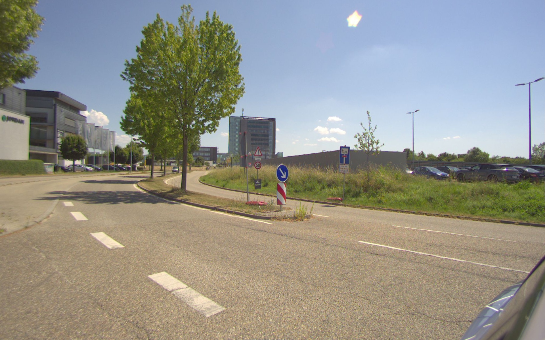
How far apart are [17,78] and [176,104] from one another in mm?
7447

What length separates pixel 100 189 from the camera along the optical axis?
55.8ft

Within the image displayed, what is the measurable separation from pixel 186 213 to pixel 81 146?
38.4 meters

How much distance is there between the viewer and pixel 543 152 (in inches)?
2820

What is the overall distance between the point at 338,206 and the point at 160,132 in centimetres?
1962

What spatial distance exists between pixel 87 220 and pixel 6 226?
1.57 meters

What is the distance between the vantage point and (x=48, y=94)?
7529 cm

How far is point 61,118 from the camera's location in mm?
77253

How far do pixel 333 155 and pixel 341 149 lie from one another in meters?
8.08

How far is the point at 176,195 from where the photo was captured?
14316 mm

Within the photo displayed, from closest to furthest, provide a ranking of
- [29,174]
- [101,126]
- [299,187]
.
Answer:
[299,187] < [29,174] < [101,126]

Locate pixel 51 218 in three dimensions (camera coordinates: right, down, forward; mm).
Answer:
(-5380, 1239, 6976)

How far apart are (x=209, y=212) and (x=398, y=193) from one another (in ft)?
32.7

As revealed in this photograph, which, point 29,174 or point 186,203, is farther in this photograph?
point 29,174

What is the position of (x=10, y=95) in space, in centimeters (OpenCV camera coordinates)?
(-5288, -1413, 5771)

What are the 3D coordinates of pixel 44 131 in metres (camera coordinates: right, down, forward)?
(-60.04, -9.01, 75.55)

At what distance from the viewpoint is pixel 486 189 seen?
511 inches

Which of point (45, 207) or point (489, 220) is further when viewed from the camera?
point (489, 220)

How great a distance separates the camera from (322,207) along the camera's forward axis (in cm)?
1302

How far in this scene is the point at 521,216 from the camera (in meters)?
10.6

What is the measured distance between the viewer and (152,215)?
27.4ft

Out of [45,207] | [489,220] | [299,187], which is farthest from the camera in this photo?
[299,187]

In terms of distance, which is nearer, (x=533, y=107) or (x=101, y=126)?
(x=533, y=107)
